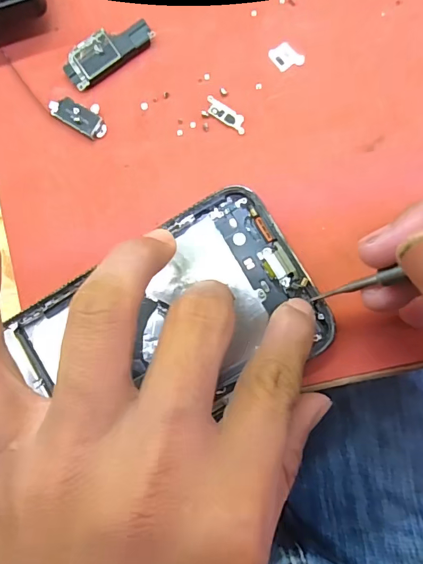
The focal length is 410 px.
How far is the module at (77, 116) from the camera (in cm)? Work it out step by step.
Opposite edges: (50, 101), (105, 135)
True size ≈ 2.8 cm
Apparent size = √((105 - 50)² + (135 - 101)²) = 65 px
Depth = focal length × true size / apparent size = 410 × 2.8 / 65 = 17.7 cm
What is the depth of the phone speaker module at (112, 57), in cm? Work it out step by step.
Opposite edges: (67, 78), (146, 22)
True size ≈ 4.2 cm
Apparent size = √((146 - 67)² + (78 - 22)²) = 97 px
Depth = focal length × true size / apparent size = 410 × 4.2 / 97 = 17.8 cm
